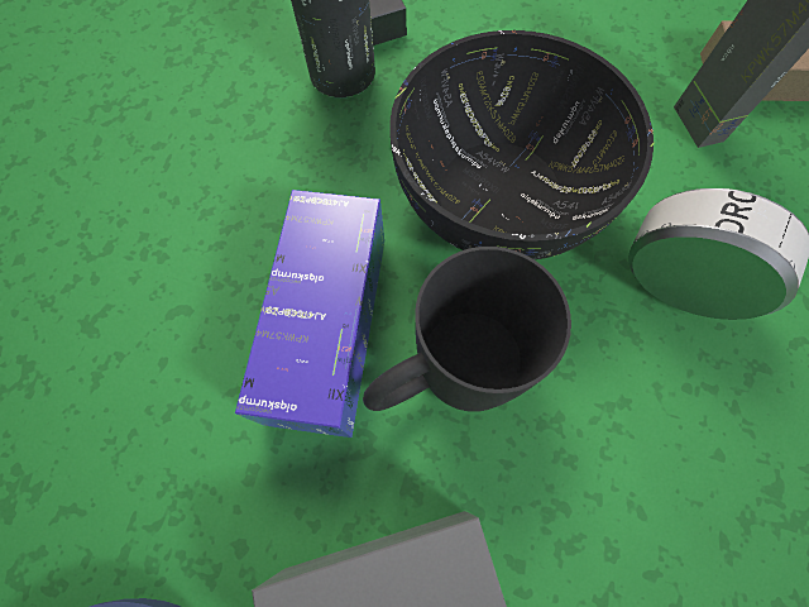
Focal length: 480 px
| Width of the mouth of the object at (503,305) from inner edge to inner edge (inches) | 2.7 |
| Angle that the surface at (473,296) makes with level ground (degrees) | 86 |
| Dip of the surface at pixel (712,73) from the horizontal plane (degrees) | 90 |
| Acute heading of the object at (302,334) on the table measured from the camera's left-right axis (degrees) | 82 |
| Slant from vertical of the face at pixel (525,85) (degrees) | 21 |
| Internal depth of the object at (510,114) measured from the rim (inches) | 2.6 |
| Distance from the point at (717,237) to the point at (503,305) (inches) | 4.5 |
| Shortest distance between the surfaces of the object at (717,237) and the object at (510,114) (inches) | 0.7 |
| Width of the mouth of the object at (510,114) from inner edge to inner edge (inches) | 5.7 |
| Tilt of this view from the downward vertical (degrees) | 21 |
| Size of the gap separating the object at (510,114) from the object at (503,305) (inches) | 0.4 |
